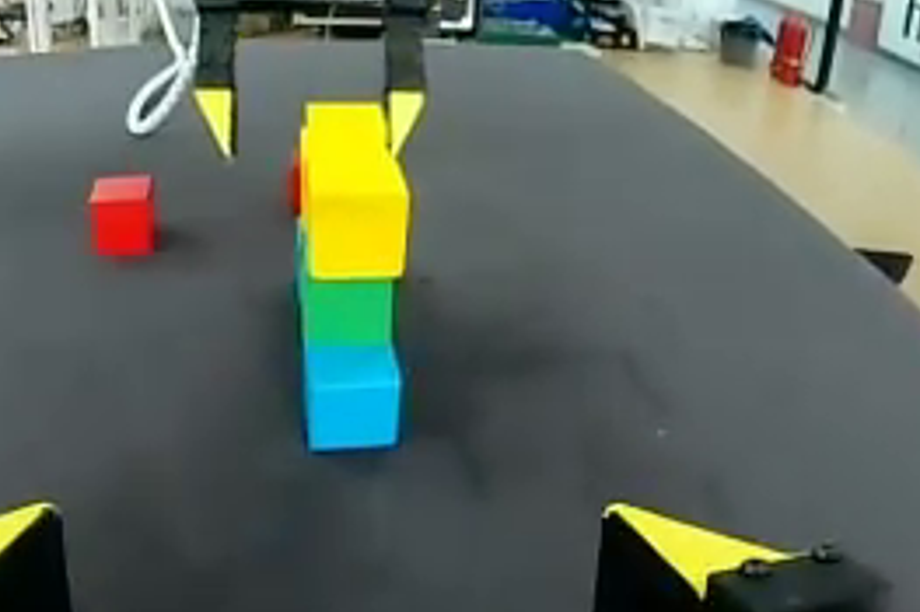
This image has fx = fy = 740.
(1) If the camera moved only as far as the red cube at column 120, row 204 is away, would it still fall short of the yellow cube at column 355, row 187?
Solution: No.
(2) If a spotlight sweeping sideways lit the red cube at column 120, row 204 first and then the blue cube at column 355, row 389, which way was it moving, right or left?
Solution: Right.
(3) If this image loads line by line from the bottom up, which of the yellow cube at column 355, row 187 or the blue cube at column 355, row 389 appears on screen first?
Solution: The blue cube.
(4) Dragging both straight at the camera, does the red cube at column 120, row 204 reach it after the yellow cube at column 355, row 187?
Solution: Yes.
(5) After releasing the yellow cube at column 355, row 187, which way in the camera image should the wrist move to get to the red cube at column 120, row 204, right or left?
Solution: Left.
